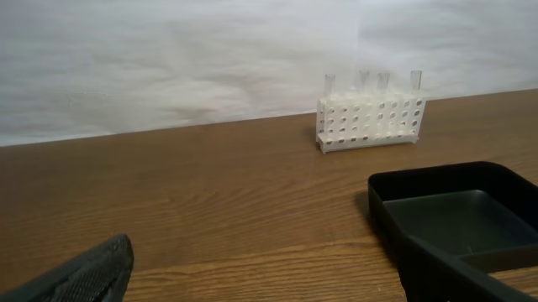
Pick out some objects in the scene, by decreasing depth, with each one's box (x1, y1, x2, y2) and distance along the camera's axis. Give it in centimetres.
- clear test tube: [377, 71, 389, 93]; 62.3 cm
- clear test tube: [410, 70, 422, 91]; 61.9 cm
- clear test tube: [352, 70, 370, 92]; 61.8 cm
- clear test tube: [324, 74, 335, 97]; 60.0 cm
- white test tube rack: [316, 70, 426, 154]; 47.0 cm
- black plastic tray: [368, 162, 538, 302]; 32.5 cm

